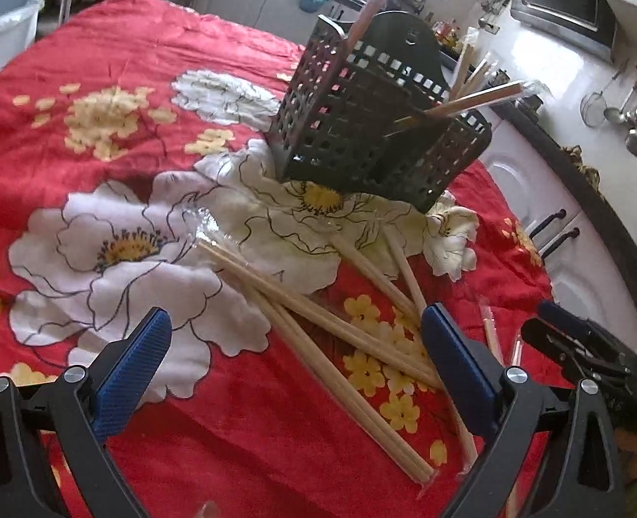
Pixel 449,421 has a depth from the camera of 168 mm.
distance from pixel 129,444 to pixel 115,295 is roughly 68 mm
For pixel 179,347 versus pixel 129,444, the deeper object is pixel 179,347.
